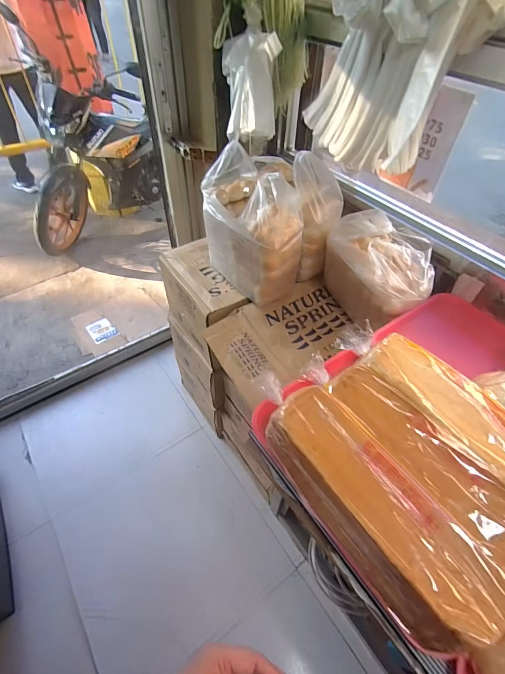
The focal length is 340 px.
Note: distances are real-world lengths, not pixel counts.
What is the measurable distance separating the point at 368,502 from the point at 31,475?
123.9 centimetres

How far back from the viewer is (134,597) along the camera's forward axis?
40.71 inches

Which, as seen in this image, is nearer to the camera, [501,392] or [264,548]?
[501,392]

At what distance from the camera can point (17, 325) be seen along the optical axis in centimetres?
175.4

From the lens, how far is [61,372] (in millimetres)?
1519

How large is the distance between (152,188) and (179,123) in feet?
3.913

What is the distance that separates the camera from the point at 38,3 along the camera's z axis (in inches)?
62.19

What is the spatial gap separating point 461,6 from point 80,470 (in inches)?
59.81

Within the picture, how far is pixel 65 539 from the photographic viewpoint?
3.625 ft

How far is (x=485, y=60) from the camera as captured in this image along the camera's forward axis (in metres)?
0.643

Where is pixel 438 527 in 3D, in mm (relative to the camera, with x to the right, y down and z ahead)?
(222, 227, 412)

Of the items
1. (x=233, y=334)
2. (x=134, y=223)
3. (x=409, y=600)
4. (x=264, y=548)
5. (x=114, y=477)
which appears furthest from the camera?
(x=134, y=223)

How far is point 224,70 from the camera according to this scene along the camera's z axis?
837 millimetres

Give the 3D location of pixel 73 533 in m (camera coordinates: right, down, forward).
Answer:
(-0.582, 0.637, 1.119)

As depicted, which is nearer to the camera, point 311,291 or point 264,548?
point 311,291

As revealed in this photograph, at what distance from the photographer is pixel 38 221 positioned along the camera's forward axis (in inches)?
71.35

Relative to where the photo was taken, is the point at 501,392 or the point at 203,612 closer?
the point at 501,392

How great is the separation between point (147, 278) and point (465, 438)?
188.9cm

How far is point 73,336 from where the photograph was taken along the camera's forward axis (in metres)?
1.701

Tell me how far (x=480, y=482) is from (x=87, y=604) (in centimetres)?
111.7

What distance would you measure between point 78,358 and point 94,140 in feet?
3.721

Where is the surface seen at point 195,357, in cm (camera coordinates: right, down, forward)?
(-18.9, 6.9, 114.0)

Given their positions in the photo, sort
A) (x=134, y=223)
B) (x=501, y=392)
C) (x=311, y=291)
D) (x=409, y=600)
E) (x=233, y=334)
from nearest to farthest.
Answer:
1. (x=409, y=600)
2. (x=501, y=392)
3. (x=233, y=334)
4. (x=311, y=291)
5. (x=134, y=223)
